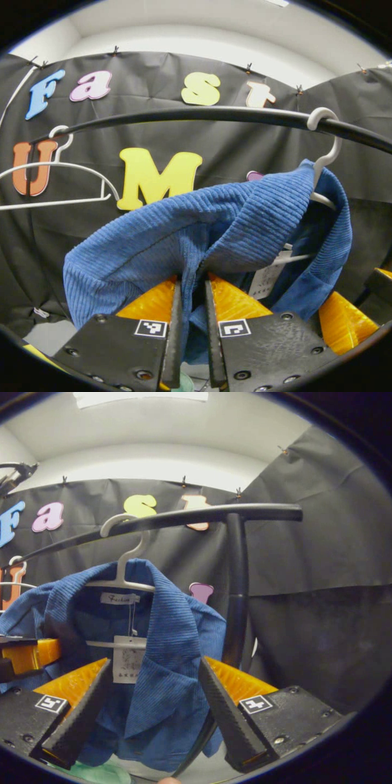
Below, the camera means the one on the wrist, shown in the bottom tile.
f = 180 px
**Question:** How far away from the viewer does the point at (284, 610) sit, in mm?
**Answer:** 653

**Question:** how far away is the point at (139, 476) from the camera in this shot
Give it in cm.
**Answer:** 89.9

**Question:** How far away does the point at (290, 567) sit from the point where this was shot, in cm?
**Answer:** 62.1

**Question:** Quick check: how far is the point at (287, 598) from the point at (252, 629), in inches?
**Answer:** 11.6

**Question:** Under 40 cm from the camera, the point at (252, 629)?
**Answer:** no

